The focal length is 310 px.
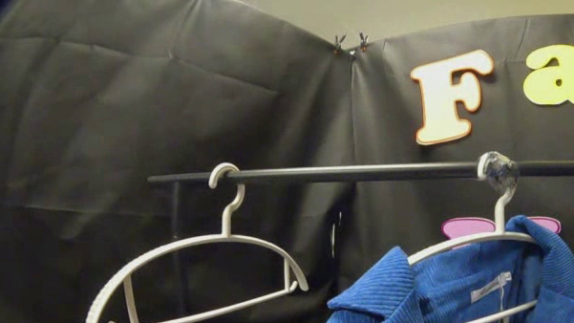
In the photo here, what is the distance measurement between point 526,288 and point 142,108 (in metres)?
0.754

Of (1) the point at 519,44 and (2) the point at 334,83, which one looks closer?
(1) the point at 519,44

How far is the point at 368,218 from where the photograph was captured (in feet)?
2.921

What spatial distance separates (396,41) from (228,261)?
102.0cm

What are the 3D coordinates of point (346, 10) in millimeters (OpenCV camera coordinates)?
(209, -809, 1262)

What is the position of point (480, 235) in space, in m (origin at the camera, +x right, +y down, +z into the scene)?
(0.163, 0.072, 0.214)

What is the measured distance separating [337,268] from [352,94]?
2.339 ft

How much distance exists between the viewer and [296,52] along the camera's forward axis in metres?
0.986

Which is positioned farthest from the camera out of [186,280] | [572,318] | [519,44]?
[519,44]

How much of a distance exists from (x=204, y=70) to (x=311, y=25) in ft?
2.085

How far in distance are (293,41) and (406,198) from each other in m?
0.696

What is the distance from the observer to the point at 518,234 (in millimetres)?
218

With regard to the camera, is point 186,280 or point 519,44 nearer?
point 186,280

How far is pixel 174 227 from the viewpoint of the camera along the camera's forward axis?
37.6 cm

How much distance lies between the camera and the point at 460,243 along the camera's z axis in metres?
0.212

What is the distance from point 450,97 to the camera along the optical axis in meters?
0.782

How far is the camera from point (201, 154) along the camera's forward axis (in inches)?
27.64

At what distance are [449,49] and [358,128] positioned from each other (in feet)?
1.458

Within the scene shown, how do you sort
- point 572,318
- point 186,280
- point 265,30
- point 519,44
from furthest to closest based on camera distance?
1. point 265,30
2. point 519,44
3. point 186,280
4. point 572,318

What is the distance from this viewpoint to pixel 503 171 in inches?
9.12

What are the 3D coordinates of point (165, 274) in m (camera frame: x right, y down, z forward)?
(-0.276, 0.249, 0.575)

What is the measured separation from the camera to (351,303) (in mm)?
170

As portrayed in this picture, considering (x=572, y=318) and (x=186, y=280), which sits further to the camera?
(x=186, y=280)
